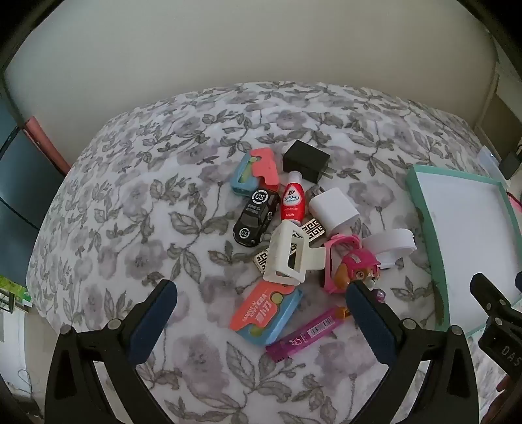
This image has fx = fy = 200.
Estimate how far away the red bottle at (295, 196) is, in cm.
22.7
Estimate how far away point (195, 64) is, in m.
0.394
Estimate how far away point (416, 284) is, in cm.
16.4
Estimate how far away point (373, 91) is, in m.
0.344
